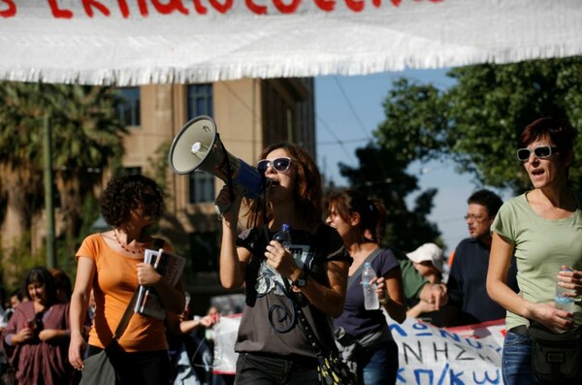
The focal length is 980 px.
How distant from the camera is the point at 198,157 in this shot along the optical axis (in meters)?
3.98

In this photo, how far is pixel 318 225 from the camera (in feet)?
14.7

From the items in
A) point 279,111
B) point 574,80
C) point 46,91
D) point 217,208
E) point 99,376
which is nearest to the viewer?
point 217,208

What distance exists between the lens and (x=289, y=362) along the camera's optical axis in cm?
414

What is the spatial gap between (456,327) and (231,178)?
13.2 feet

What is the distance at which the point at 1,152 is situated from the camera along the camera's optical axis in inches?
1499

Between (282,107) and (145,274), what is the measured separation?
50.9m

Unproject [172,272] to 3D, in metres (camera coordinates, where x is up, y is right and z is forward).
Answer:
(-0.44, -0.65, 5.38)

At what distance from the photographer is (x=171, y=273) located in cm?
538

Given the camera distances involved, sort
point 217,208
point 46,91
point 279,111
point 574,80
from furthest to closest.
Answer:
point 279,111
point 46,91
point 574,80
point 217,208

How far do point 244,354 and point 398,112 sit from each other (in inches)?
894

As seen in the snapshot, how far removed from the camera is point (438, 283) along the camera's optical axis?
784cm

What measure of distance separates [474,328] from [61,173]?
109ft

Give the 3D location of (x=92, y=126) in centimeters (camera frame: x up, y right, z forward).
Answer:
(254, -762, 3766)

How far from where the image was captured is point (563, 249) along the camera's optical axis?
4102mm

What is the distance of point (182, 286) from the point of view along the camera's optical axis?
18.3 feet

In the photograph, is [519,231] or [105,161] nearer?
[519,231]

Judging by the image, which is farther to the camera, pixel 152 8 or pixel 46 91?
pixel 46 91

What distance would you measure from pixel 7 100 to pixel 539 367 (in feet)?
114

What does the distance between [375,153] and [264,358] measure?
53.3 meters

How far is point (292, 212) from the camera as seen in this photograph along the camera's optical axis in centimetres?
444

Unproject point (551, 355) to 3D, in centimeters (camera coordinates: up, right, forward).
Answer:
(-68, 108, 407)
